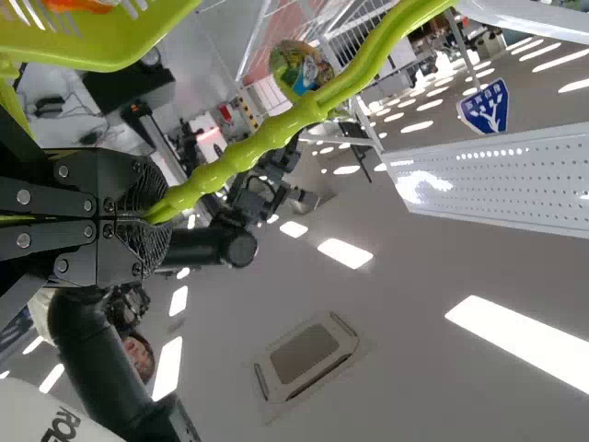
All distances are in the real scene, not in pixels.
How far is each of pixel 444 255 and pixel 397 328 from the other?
33.48 inches

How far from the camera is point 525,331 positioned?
2034 millimetres

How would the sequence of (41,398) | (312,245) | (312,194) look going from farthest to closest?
(312,245) > (312,194) > (41,398)

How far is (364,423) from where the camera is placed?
81.04 inches

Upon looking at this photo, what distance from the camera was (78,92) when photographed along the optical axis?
2.700m

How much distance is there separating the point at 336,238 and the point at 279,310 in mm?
1210

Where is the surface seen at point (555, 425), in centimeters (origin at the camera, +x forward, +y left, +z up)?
(156.4, -114.1, -91.0)

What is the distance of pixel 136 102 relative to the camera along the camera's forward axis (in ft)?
8.801

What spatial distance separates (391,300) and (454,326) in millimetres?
618

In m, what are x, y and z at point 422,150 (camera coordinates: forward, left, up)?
(0.776, -0.277, 0.144)

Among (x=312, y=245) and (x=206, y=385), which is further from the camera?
(x=312, y=245)

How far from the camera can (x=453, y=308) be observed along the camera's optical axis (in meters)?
2.473

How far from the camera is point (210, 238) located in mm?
669

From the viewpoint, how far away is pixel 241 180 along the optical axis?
681mm

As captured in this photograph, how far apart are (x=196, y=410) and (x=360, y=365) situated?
4.903 feet

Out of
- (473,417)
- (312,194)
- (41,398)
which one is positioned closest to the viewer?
(41,398)

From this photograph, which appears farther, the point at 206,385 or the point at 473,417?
the point at 206,385

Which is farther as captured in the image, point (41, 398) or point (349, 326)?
point (349, 326)

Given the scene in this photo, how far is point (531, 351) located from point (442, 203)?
1.612 metres

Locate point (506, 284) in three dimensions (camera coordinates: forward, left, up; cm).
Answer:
(240.7, -142.8, -45.4)

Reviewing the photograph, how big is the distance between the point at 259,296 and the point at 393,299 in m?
1.753

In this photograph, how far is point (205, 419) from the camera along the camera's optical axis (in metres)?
2.821

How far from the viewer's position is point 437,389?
2.005 metres
